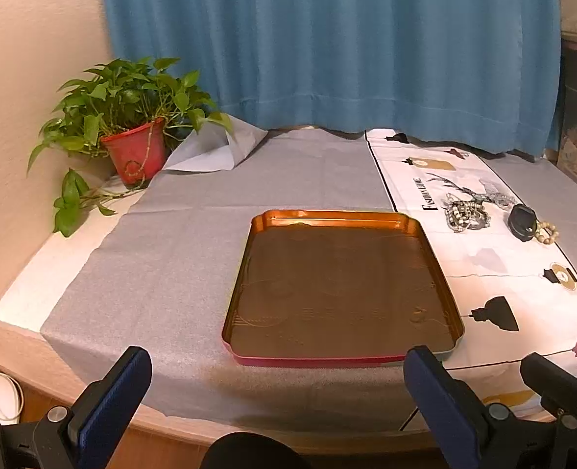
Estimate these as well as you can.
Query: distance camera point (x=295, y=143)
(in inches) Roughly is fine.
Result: Approx. 30 inches
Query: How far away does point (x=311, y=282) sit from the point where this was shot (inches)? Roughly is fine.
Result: Approx. 14 inches
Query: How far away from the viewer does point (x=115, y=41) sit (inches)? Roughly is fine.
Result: Approx. 24 inches
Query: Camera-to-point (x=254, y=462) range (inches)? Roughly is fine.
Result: Approx. 8 inches
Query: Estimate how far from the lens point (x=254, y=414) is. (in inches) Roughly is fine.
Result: Approx. 12 inches
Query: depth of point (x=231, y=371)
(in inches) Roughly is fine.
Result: Approx. 11 inches
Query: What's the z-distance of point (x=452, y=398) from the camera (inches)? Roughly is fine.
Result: Approx. 3 inches
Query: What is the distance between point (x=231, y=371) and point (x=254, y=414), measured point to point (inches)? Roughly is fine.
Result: Approx. 3 inches
